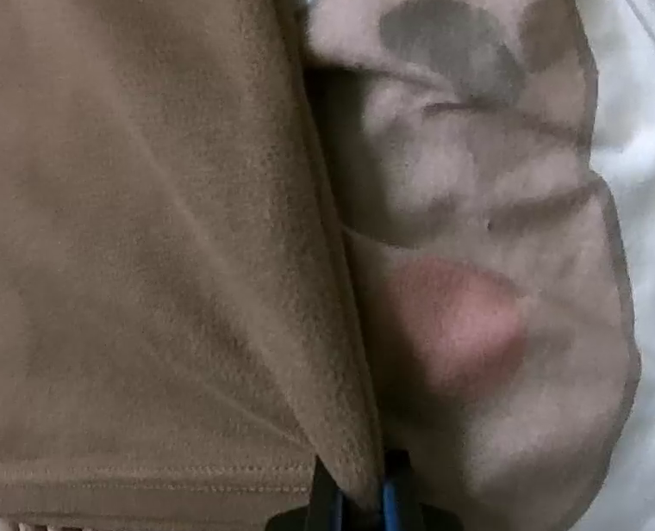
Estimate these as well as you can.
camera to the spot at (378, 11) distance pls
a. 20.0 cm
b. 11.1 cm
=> b
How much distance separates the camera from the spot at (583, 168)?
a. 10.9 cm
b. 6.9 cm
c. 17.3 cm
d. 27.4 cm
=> a
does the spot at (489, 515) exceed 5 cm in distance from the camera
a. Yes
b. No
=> a
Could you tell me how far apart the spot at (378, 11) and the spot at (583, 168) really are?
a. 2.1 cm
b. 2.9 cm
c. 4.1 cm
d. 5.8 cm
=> d
